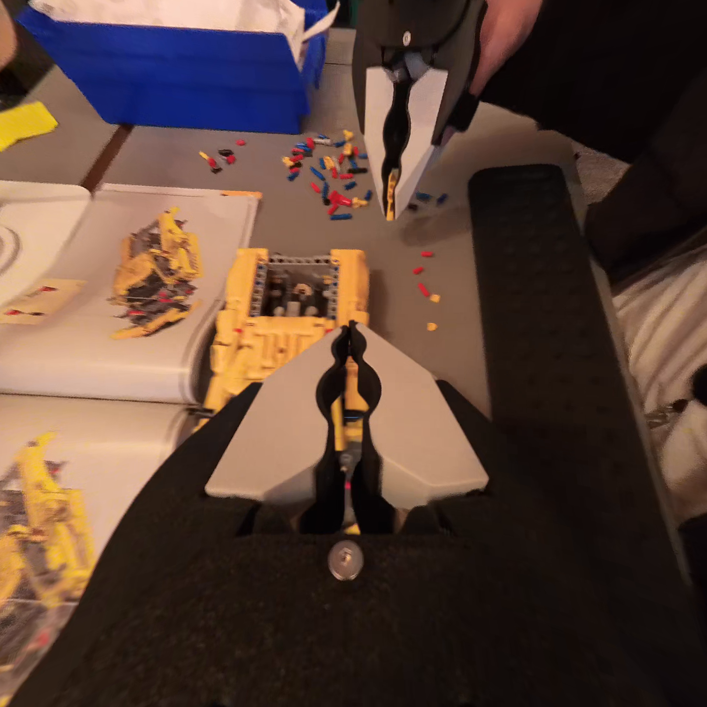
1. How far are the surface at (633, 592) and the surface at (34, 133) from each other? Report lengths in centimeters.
approx. 75.8 cm
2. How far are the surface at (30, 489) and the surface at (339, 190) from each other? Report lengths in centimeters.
approx. 38.5 cm
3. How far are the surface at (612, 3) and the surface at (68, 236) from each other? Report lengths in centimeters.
approx. 51.5 cm
